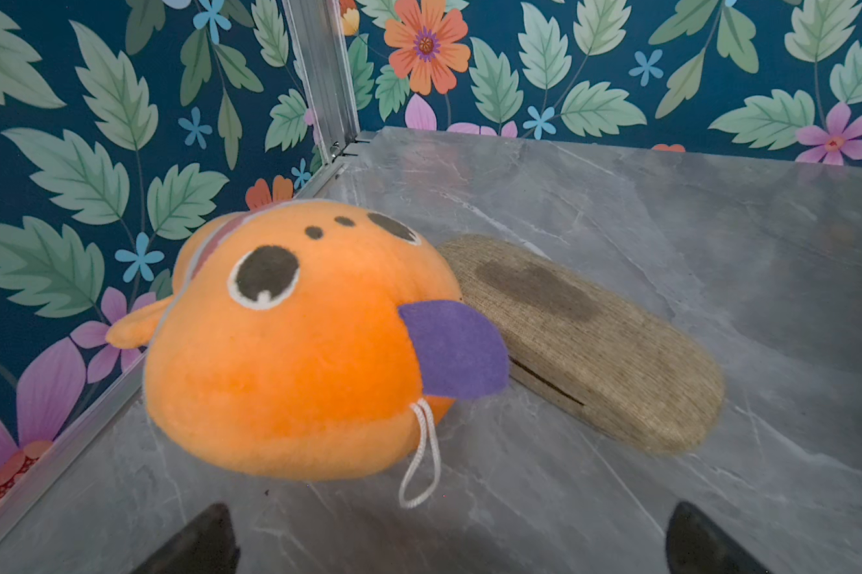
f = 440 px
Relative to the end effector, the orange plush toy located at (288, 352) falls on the left.
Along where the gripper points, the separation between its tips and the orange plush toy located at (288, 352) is 46 millimeters.
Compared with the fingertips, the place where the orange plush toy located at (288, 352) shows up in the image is higher.
